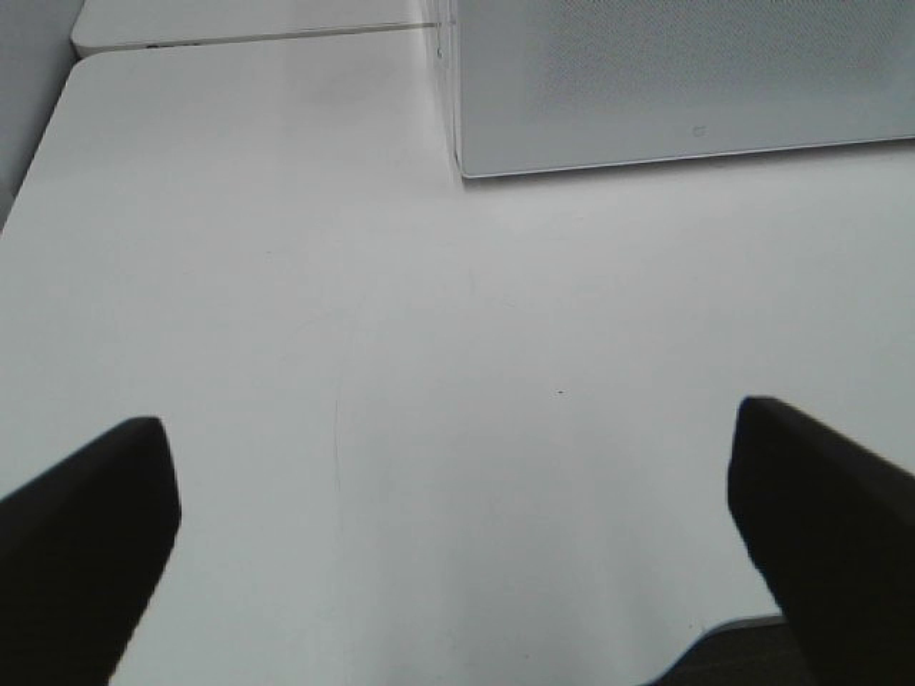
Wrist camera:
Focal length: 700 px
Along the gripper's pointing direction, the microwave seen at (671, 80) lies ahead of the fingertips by 0.411 m.
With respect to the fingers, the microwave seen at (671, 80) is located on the right.
